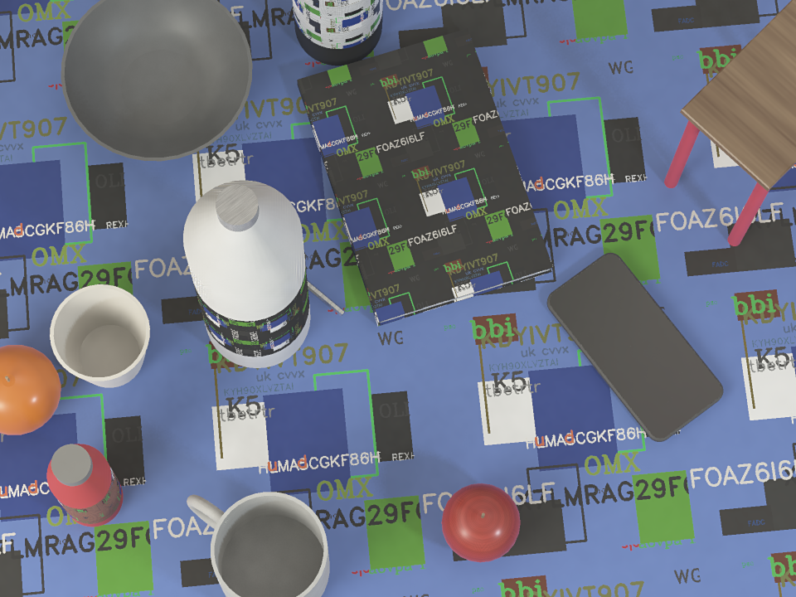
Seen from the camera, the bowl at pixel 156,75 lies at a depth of 1.94 metres.
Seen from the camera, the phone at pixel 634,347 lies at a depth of 1.88 metres.
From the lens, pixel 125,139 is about 1.92 metres away.
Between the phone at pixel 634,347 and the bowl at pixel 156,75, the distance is 0.47 metres.
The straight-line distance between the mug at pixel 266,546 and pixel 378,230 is 0.28 metres.
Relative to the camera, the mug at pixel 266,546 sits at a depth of 1.84 metres.
